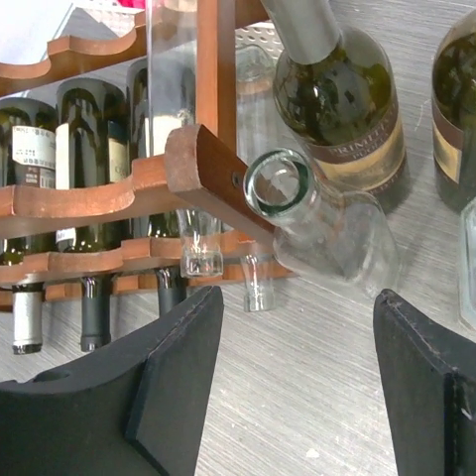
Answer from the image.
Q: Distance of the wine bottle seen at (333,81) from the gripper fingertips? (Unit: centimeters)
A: Approximately 13.5 cm.
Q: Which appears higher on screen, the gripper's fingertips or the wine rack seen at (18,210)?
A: The wine rack seen at (18,210).
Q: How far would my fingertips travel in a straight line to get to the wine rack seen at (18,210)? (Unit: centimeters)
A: Approximately 15.3 cm.
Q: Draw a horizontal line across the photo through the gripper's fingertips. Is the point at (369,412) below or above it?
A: Below.
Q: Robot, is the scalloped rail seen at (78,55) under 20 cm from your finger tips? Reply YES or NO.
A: NO.
